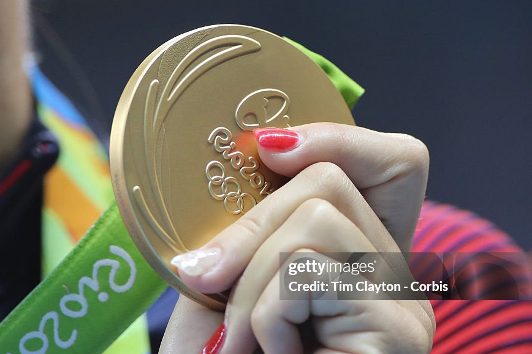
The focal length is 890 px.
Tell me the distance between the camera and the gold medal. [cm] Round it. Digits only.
26
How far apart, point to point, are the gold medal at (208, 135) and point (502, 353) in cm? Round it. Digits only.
18
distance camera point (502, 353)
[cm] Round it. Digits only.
36
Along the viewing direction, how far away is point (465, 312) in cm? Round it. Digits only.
37
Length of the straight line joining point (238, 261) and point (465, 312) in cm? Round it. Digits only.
16
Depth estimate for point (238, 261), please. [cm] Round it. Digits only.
25
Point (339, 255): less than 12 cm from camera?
no
